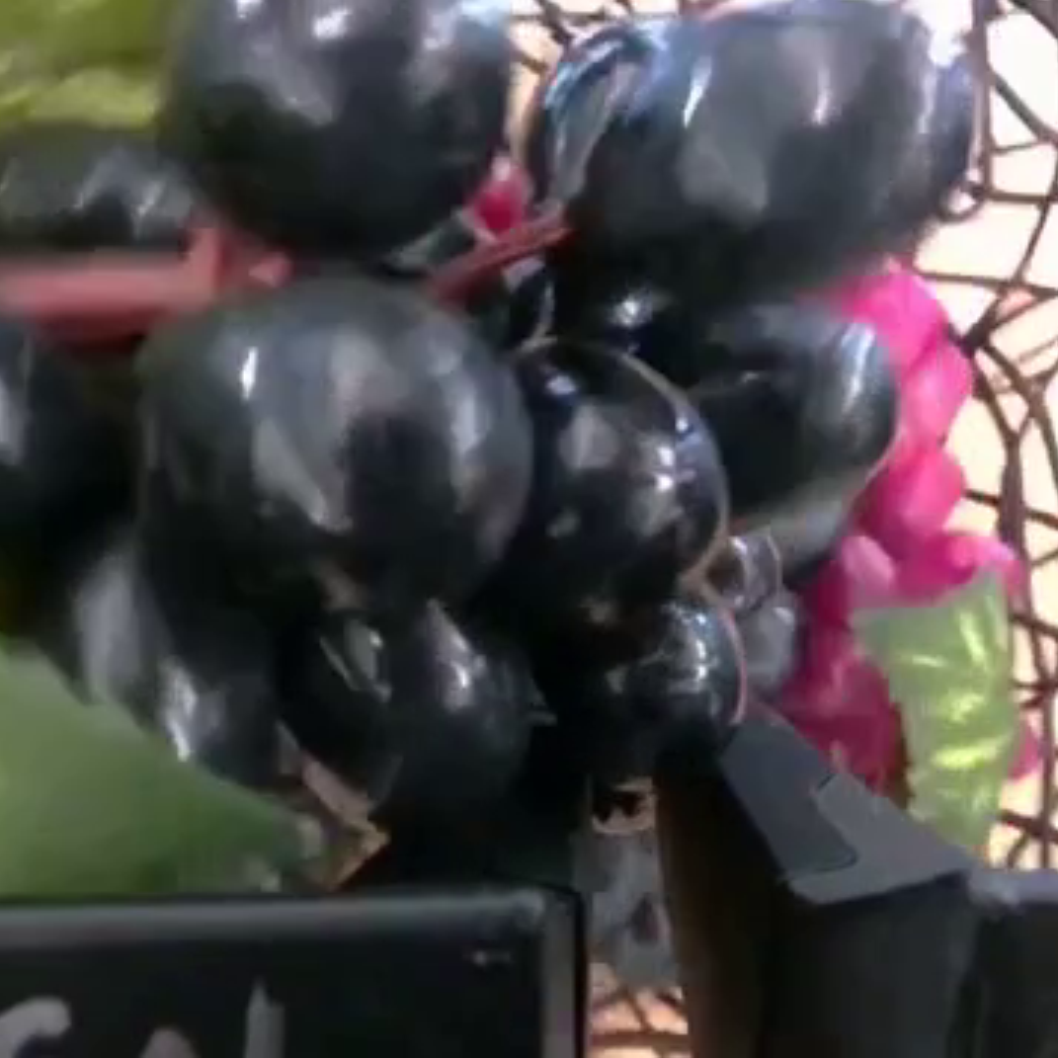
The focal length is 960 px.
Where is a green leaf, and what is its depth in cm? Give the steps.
Position in the image: (935, 644)
Opposite edges: (927, 606), (995, 821)
Apparent size = sqrt((995 - 927)**2 + (821 - 606)**2) = 225 px
Physical size ~ 4.1 cm
Depth = focal length * physical size / apparent size = 960 * 4.1 / 225 = 17.5 cm
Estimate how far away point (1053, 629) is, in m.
0.21
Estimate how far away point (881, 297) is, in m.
0.21
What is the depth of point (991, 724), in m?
0.17
